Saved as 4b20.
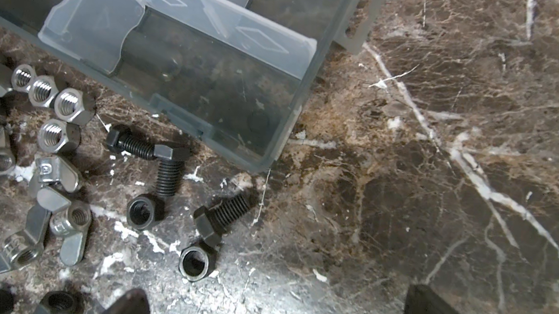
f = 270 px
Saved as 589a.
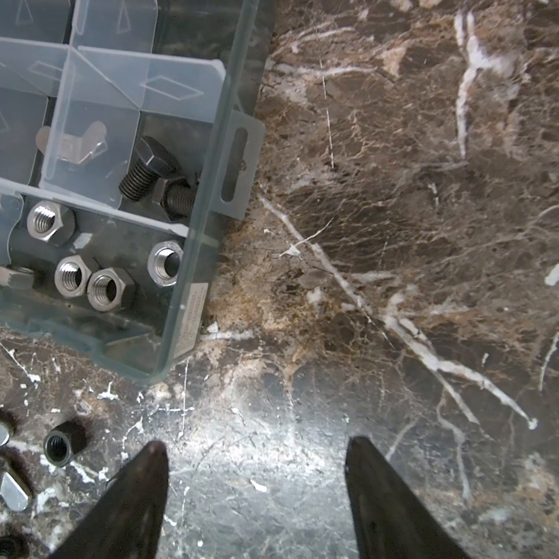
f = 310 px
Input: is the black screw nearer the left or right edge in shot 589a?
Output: left
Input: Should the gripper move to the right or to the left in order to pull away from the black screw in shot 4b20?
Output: right
